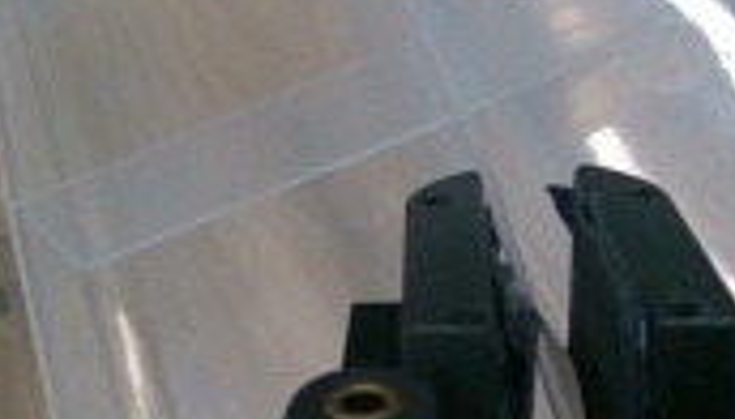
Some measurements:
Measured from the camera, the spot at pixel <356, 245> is 13 in away.
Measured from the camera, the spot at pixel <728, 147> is 13 in away.
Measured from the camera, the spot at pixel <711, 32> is 14 in away.
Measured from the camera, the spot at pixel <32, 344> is 13 in away.
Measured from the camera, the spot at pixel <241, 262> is 13 in away.
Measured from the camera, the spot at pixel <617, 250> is 3 in away.
